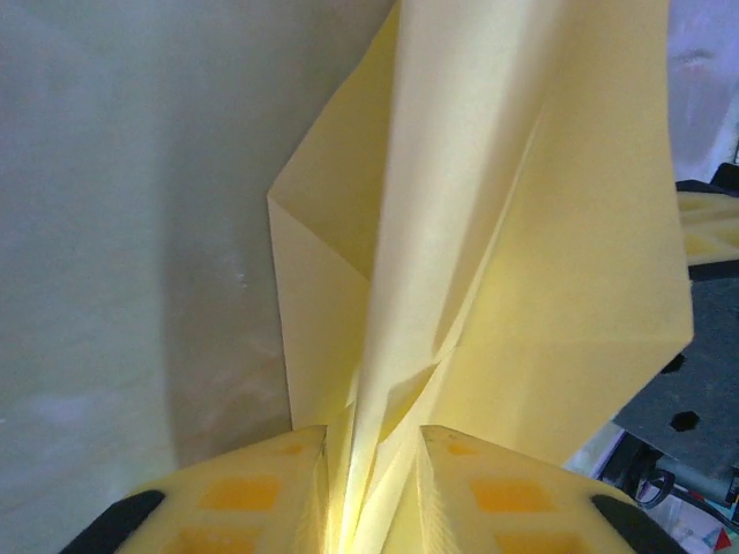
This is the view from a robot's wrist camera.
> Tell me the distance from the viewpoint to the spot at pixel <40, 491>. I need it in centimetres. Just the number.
6.0
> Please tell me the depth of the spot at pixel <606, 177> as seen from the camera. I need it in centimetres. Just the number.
9.5
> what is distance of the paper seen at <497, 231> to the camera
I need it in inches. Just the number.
4.2
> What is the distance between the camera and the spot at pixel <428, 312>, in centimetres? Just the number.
9.9
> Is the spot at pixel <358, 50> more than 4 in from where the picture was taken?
no
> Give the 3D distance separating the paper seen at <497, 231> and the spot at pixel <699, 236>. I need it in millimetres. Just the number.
43
